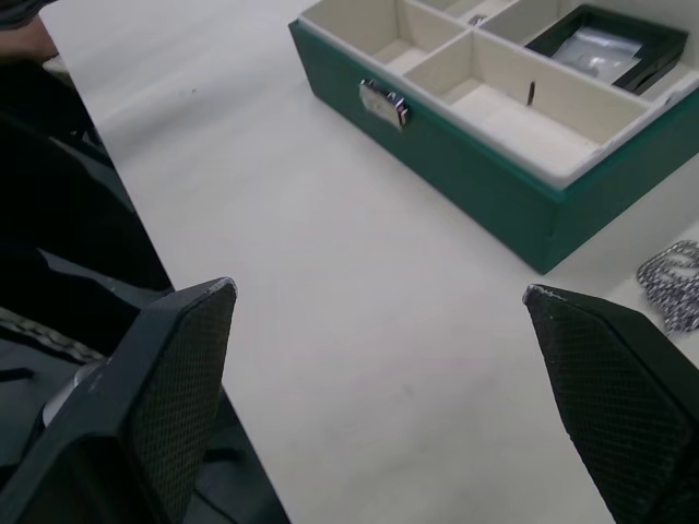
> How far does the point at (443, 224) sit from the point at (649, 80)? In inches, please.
~5.8 in
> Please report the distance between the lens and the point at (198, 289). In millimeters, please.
~90 mm
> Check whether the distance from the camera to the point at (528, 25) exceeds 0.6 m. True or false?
False
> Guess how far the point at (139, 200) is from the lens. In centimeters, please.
~31.6 cm
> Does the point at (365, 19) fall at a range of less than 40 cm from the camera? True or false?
True
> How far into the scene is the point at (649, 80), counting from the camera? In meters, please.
~0.243 m
